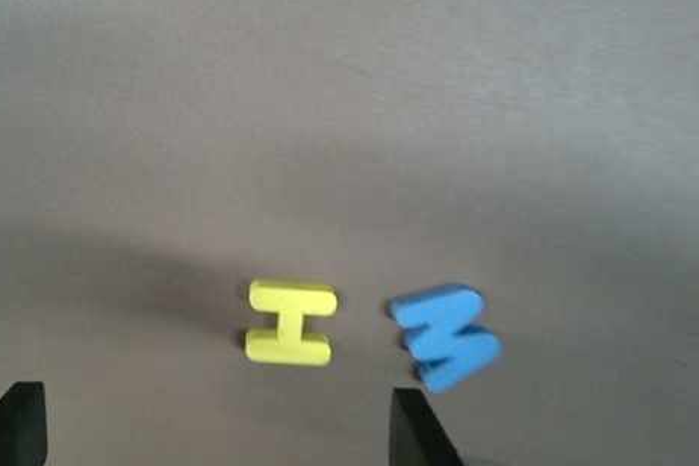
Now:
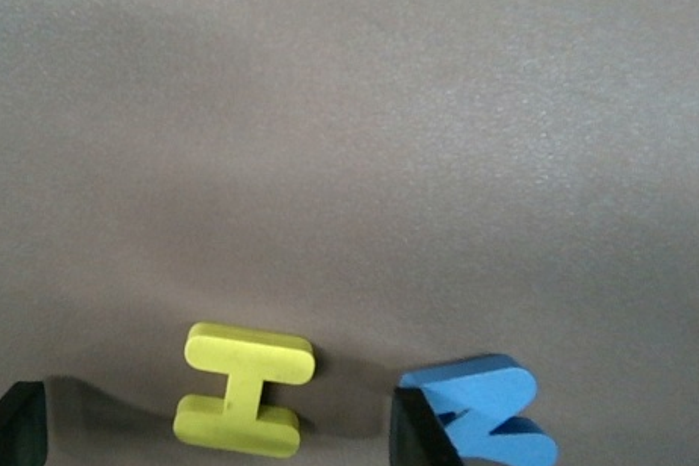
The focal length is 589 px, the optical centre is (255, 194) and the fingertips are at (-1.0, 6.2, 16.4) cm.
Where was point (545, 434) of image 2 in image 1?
[491, 334]
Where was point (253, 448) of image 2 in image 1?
[299, 360]
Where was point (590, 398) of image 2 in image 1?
[524, 308]
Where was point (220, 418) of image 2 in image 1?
[277, 342]
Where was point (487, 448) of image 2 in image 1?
[450, 345]
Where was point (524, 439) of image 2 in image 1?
[477, 338]
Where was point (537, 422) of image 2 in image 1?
[486, 326]
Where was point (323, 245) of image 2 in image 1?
[328, 217]
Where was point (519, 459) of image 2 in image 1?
[474, 351]
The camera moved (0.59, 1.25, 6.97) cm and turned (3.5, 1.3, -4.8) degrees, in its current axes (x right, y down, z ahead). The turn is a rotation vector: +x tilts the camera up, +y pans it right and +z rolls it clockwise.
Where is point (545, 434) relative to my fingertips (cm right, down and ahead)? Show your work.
Match in image 1: (491, 334)
Lens distortion: small
Corrected for the turn = (491, 334) rotated by (-3.5, -1.3, 4.8) degrees = (466, 390)
Shift in x = 466 − 545 = -79 px
Pixels from centre = 466 − 255 = 211 px
Depth = (focal length × move right − pixels from centre × move ahead) / shift = (589 × 0.59 − 211 × 6.97) / (-79) = (347.51 − 1470.67) / (-79) = -1123.16 / (-79) = 14.2 cm
Right of the camera ≈ 7.1 cm
Down from the camera ≈ 5.9 cm
Offset = (right, down, depth) − fingertips = (7.1, 5.9, 14.2) − (-1.0, 6.2, 16.4) = (8.1, -0.3, -2.2) cm
Would the fingertips close on that exact spot? no
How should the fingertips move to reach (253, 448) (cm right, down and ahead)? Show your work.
Match in image 1: (299, 360)
Lens distortion: small
Corrected for the turn = (299, 360) rotated by (-3.5, -1.3, 4.8) degrees = (271, 402)
Shift in y = 402 − 448 = -46 px
Pixels from centre = 402 − 194 = 208 px
Depth = (focal length × move down − pixels from centre × move ahead) / shift = (589 × 1.25 − 208 × 6.97) / (-46) = (736.25 − 1449.76) / (-46) = -713.51 / (-46) = 15.5 cm
Right of the camera = (x − centre x) × depth / focal length = (253 − 255) × 15.5 / 589 = -0.1 cm
Down from the camera = (y − centre y) × depth / focal length = (448 − 194) × 15.5 / 589 = 6.7 cm
Offset = (right, down, depth) − fingertips = (-0.1, 6.7, 15.5) − (-1.0, 6.2, 16.4) = (0.9, 0.5, -0.9) cm
Would the fingertips close on that exact spot? yes
